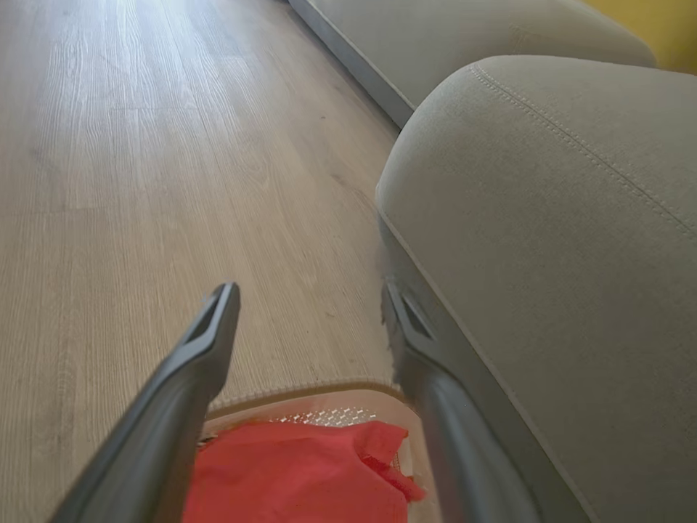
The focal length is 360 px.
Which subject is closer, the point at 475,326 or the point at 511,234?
the point at 511,234

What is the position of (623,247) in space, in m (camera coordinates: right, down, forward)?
(0.214, -0.011, 0.289)

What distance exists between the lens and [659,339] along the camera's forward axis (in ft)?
0.897

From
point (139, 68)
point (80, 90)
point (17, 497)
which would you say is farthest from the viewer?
point (139, 68)

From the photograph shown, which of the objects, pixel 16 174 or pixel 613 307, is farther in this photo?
pixel 16 174

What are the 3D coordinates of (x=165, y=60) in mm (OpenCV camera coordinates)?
(-488, -538, 895)

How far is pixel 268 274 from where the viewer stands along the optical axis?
54.7cm

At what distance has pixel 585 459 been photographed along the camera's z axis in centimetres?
33.0

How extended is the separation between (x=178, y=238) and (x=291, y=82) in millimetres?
657

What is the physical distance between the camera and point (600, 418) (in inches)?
12.35

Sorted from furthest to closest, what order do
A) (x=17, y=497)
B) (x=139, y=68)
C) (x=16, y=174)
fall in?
(x=139, y=68), (x=16, y=174), (x=17, y=497)

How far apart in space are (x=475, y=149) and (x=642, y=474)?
318mm

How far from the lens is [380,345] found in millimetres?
523

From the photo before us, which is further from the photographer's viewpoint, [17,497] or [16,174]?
[16,174]

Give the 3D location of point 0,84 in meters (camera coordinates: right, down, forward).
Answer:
(-0.747, -0.381, 0.671)

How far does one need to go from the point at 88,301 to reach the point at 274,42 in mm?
1060

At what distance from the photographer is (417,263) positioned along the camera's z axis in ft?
1.589

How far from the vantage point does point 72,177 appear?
56.6 cm

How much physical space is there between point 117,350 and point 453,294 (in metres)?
0.411

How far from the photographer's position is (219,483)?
0.265 metres

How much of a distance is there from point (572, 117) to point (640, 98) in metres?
0.100

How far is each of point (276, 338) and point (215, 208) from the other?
26.9 centimetres

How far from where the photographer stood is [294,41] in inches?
47.21
